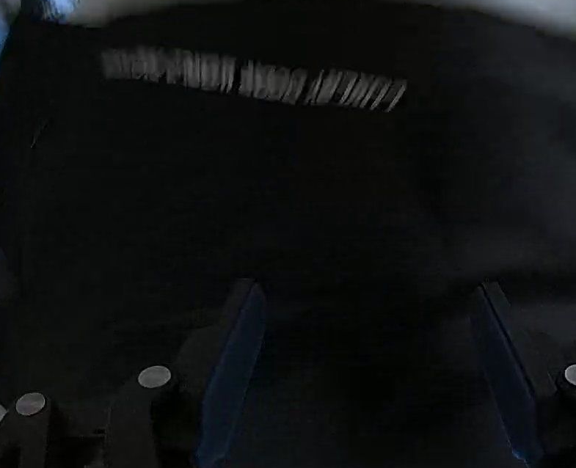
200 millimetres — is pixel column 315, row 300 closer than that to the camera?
yep
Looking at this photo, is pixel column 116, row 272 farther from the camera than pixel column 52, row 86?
nope
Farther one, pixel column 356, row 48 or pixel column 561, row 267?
pixel column 356, row 48
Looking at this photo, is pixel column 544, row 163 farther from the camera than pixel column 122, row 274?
nope
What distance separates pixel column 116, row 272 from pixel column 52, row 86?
around 130 millimetres
